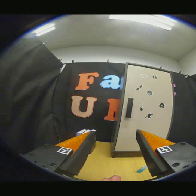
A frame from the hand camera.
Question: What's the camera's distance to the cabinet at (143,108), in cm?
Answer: 50.5 cm, roughly.

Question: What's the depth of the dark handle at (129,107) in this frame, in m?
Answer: Looks like 0.485 m.

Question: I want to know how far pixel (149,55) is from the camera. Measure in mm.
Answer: Close to 1959 mm.

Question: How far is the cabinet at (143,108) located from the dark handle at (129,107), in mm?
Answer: 109 mm

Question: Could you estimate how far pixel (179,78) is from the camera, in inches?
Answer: Roughly 36.2 in.

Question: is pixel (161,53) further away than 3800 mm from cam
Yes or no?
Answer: no

